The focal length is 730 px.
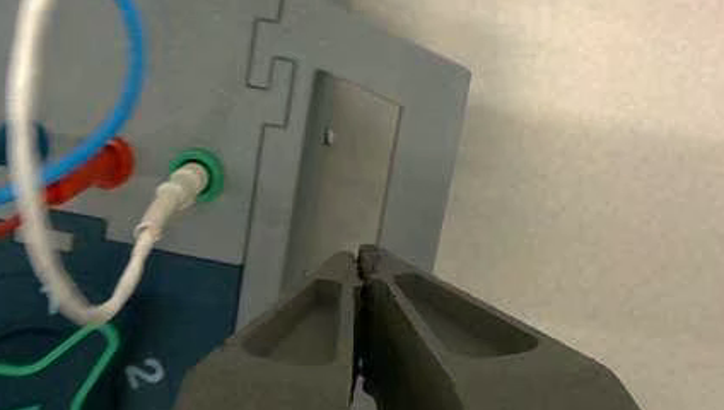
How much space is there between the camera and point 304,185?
7.54 inches

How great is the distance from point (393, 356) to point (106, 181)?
0.099 m

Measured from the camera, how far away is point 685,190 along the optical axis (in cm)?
26.6

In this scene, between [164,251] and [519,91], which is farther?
[519,91]

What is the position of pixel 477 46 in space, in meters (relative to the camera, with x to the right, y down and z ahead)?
(0.041, -0.057, 0.258)

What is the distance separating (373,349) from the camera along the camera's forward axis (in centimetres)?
12.6

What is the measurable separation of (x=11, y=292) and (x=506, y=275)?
0.560 feet

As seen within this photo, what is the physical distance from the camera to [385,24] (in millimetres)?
257

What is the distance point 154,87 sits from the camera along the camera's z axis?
0.177 metres

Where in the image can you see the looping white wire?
(33, 79)

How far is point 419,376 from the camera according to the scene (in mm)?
97

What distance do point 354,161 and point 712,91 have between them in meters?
0.127

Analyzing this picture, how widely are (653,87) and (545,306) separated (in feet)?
0.290

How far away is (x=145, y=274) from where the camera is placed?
0.618 ft

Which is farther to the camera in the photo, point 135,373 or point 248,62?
point 135,373

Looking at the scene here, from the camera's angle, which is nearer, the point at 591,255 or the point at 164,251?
the point at 164,251

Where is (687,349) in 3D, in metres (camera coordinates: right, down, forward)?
(0.119, 0.052, 0.280)

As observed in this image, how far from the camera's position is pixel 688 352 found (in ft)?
0.920
